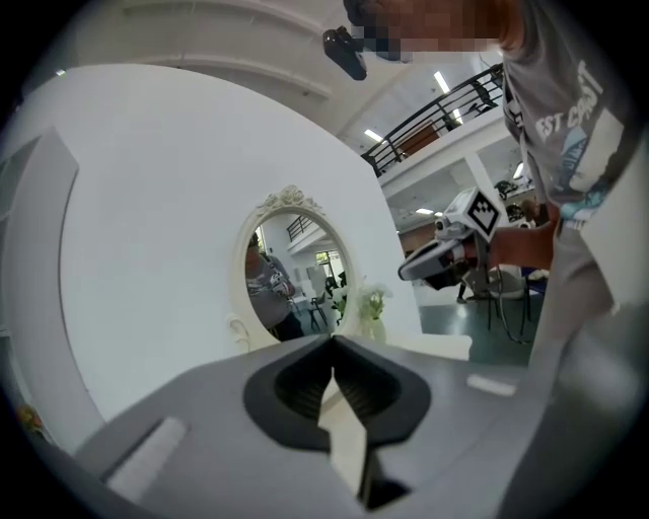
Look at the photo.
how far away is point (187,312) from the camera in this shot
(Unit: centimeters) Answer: About 35.1 centimeters
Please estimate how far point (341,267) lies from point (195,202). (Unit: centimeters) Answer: About 63.8 centimeters
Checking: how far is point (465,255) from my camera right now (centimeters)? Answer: About 19.4 centimeters
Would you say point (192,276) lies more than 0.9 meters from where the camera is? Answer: No
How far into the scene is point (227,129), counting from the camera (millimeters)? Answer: About 470 millimeters
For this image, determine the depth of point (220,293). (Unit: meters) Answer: About 0.414 meters
